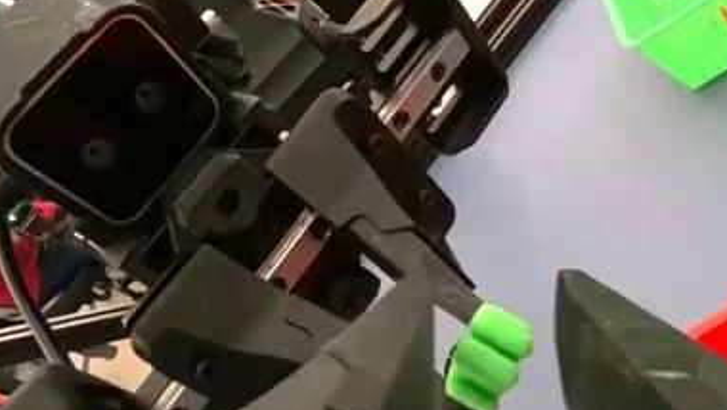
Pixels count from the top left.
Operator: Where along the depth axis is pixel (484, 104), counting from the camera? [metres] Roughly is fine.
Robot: The depth is 0.21m.
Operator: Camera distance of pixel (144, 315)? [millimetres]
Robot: That's 153mm.
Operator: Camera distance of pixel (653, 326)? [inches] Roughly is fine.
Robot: The depth is 3in.
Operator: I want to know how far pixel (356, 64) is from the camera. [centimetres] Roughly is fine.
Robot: Depth: 19cm.
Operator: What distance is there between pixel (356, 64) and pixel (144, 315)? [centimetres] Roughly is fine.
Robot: ~9cm
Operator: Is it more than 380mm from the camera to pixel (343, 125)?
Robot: No.
